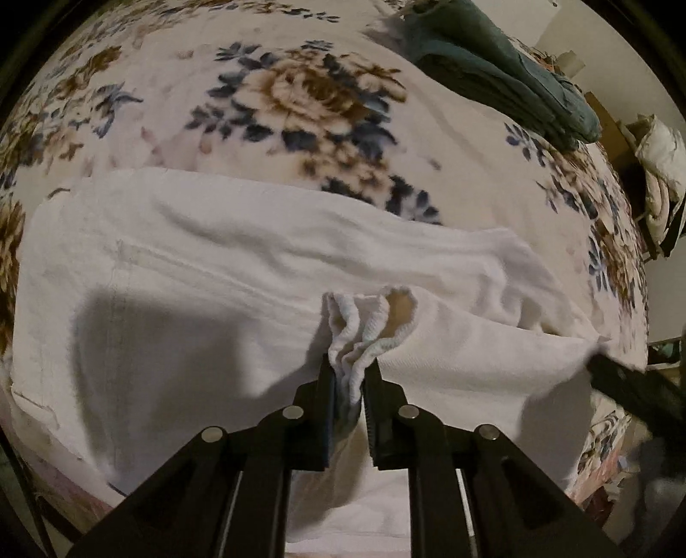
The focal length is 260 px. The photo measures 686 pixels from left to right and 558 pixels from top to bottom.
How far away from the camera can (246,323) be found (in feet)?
0.409

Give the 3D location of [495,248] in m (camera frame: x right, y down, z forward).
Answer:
(0.102, -0.029, 0.158)

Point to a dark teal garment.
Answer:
(492, 65)

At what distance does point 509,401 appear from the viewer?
14.3 centimetres

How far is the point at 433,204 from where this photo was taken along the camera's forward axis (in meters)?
0.155

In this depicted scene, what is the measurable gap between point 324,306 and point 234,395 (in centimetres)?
6.6

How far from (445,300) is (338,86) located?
0.575 feet

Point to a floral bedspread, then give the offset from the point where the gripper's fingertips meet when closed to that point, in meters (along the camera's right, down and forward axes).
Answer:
[300,93], offset (-0.032, -0.178, 0.020)

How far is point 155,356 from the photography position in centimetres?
11.2

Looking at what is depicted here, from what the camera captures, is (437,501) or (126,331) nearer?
(437,501)

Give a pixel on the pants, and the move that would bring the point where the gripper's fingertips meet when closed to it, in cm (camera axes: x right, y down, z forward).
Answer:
[364, 326], offset (1.0, -1.8, -0.2)

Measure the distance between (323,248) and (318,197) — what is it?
0.030 metres

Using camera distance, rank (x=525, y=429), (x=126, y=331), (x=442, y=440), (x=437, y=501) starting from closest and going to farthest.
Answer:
(x=437, y=501) < (x=442, y=440) < (x=126, y=331) < (x=525, y=429)

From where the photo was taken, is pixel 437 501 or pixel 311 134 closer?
pixel 437 501

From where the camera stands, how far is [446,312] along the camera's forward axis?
5.43 inches

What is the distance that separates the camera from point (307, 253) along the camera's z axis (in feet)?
0.437

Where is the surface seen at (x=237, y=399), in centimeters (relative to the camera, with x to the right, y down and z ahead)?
(-5.5, 5.5, 11.9)

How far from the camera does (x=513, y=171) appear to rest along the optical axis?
186mm

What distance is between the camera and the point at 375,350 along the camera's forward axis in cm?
12.0

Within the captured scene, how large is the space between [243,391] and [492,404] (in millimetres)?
151
